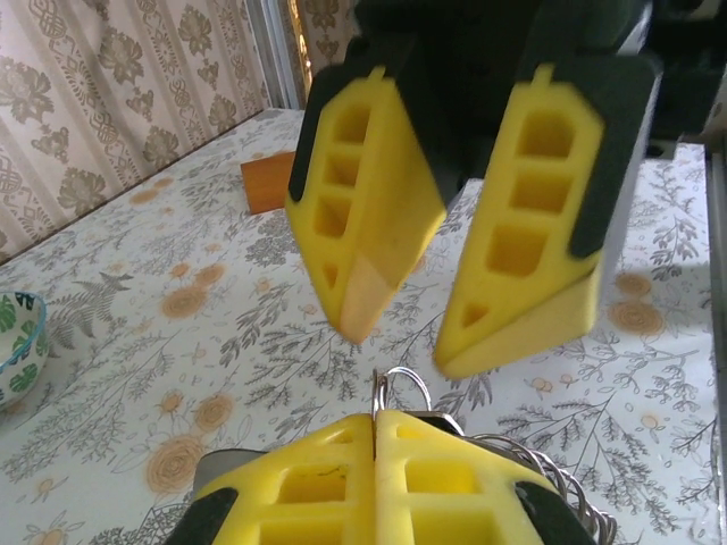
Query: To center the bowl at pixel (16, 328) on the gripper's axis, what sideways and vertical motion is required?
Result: 12.2 inches left, then 5.5 inches down
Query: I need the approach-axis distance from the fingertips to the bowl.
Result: 10.0 inches
